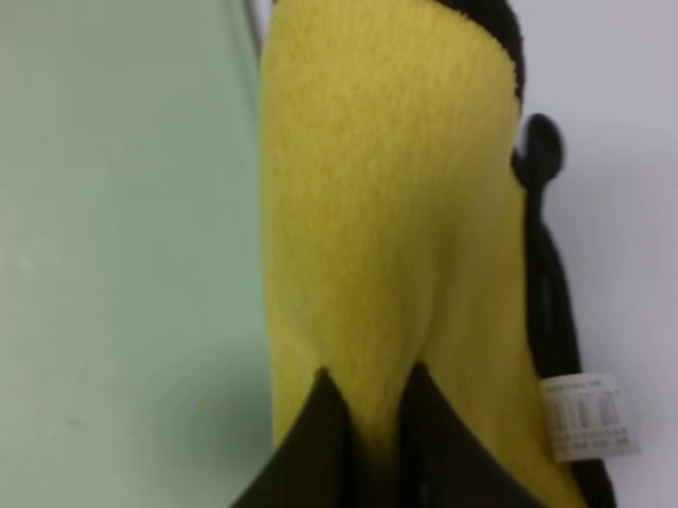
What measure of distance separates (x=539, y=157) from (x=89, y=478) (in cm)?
20.6

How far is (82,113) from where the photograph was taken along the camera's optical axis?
8.59 inches

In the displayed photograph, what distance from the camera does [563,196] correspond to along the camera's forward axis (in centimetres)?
26.5

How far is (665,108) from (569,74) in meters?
0.047

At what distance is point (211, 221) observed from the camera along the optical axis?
230 millimetres

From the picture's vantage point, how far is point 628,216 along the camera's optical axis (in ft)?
0.893

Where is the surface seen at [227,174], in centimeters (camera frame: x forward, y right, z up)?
(23.1, -4.0, 2.8)

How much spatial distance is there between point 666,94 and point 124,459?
0.259 m

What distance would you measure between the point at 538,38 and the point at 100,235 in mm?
184

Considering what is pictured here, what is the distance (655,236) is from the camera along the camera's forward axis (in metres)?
0.275

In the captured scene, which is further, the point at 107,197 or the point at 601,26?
the point at 601,26

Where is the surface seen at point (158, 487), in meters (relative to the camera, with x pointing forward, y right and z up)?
(0.229, -0.063, -0.083)

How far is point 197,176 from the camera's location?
0.228 meters

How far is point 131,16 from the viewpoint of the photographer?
0.220 metres

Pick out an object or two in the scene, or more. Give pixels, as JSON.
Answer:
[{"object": "towel", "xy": [393, 233]}]

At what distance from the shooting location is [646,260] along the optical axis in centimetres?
27.4

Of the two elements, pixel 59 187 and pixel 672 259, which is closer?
pixel 59 187

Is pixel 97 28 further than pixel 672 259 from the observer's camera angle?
No
